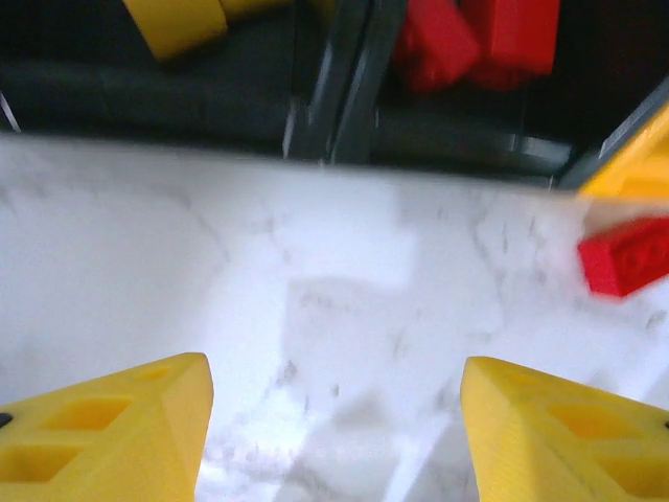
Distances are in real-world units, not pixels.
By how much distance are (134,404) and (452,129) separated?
0.138m

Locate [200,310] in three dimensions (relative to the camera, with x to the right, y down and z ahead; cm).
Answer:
(-5.9, 2.7, 18.3)

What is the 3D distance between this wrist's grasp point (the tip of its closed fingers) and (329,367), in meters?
0.108

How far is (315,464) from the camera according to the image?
20.1 centimetres

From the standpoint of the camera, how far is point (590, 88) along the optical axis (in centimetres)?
17.5

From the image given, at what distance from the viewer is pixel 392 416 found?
20.9cm

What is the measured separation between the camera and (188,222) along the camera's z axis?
0.587ft

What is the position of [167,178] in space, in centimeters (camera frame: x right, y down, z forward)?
(-7.1, -3.1, 17.6)

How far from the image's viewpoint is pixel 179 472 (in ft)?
0.256

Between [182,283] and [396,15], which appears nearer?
[396,15]

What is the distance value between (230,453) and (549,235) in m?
0.199

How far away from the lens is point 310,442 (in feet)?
0.654

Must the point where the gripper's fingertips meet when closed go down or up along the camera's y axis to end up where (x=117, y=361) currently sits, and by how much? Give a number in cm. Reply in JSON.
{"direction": "down", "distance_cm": 1.9}

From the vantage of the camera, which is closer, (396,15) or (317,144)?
(396,15)

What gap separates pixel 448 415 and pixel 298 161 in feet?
0.509

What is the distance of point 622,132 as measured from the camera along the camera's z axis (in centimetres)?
16.2

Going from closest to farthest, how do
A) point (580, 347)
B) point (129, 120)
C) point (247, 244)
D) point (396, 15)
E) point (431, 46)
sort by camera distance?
point (396, 15)
point (129, 120)
point (431, 46)
point (247, 244)
point (580, 347)

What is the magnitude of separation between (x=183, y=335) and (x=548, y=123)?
198 millimetres

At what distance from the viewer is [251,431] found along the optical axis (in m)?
0.192

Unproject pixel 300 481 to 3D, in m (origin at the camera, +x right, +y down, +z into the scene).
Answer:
(-0.016, 0.114, 0.200)

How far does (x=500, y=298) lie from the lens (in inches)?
8.62

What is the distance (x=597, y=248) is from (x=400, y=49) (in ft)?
0.472

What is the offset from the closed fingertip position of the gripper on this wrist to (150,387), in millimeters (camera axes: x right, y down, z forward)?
(-34, -4, -21)

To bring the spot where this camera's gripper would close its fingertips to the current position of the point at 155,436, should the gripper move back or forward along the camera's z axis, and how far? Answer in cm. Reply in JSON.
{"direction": "back", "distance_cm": 2.7}

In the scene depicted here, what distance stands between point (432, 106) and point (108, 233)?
0.521ft

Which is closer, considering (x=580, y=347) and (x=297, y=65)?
(x=297, y=65)

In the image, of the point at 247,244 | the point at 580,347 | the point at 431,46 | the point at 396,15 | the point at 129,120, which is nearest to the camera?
the point at 396,15
